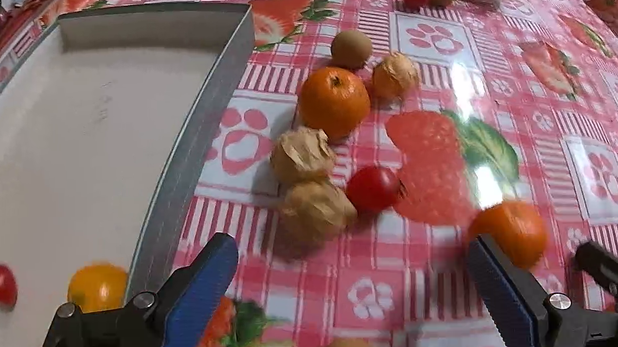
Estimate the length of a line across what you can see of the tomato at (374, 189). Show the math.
Real size ≈ 2.2 cm
Endpoints: (356, 171), (391, 206)
Apparent size = √((391 − 356)² + (206 − 171)²) = 49 px
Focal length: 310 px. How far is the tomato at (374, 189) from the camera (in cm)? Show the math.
Distance from the camera = focal length × real size ÷ apparent size = 310 × 2.2 ÷ 49 = 13.9 cm
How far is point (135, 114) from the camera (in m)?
0.158
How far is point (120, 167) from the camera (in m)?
0.137
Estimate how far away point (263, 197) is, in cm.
14.4
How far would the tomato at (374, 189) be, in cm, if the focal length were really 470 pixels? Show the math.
Distance from the camera = focal length × real size ÷ apparent size = 470 × 2.2 ÷ 49 = 21.1 cm
